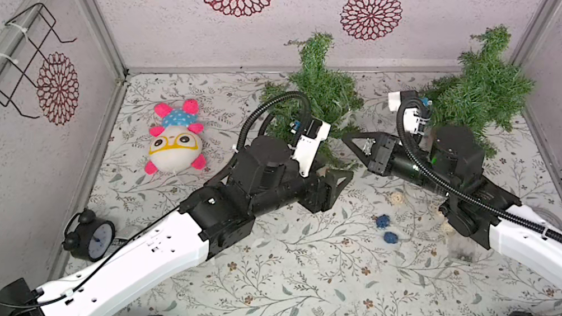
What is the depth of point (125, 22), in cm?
113.9
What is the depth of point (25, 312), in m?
0.453
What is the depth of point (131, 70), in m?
1.263
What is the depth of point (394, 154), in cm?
66.6
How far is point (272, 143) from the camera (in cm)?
57.7
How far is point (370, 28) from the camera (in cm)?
117.8
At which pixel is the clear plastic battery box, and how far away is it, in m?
(460, 249), 0.892 m
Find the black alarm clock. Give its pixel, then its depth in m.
(88, 235), 0.838 m
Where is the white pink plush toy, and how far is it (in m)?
(176, 145), 0.975 m
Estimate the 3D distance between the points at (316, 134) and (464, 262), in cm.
48.1
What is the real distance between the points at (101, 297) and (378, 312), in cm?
56.2
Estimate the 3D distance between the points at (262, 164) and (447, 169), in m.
0.268
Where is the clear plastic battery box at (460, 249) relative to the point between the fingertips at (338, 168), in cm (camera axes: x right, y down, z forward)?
27.6, 19.6, 15.9
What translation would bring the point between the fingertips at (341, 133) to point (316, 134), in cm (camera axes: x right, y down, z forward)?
-4.8, -0.3, -8.7
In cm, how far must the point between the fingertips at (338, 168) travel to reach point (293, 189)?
12.8
